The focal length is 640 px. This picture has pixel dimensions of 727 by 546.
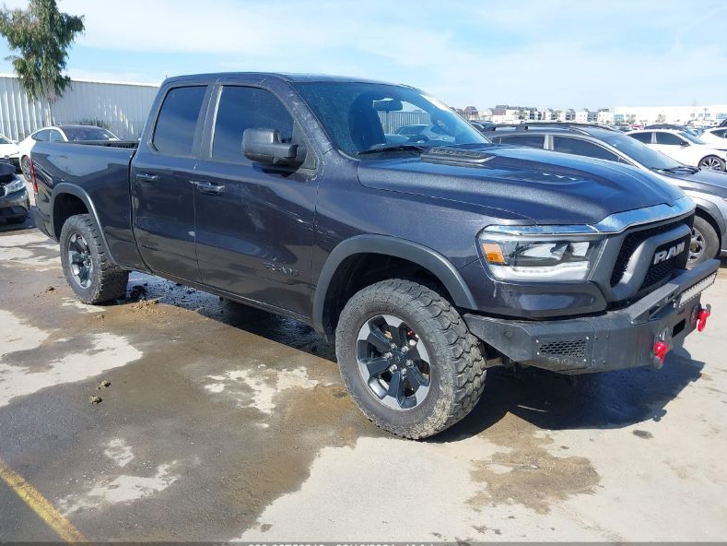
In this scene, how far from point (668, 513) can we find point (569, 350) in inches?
33.1

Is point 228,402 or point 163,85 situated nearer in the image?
point 228,402

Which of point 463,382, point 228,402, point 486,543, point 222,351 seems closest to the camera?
point 486,543

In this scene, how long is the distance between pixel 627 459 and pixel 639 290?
90 centimetres

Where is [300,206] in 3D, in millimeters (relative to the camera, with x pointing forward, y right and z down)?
(3762, -370, -394)

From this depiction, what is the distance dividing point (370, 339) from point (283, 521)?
1.11 metres

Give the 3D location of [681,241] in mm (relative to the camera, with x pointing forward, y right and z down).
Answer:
(3668, 1810, -182)

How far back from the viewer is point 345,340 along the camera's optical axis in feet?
12.1

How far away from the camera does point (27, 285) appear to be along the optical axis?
6866 mm

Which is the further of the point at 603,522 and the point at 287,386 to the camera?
the point at 287,386

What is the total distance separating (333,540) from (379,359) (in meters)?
1.12

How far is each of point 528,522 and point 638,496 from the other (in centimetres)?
61

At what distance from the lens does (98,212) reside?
17.8 ft

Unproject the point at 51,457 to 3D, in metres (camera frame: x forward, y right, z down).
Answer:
(3.36, -1.65, 0.97)

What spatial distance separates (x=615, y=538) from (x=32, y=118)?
2809 centimetres

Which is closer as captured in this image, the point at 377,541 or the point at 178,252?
the point at 377,541

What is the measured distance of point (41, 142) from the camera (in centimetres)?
623

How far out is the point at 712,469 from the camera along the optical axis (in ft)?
10.9

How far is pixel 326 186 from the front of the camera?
3.65 meters

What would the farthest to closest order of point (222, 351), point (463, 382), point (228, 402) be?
point (222, 351) > point (228, 402) > point (463, 382)

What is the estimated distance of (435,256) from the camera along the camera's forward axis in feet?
10.3

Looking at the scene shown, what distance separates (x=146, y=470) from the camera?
325cm

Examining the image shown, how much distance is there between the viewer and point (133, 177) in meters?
4.91
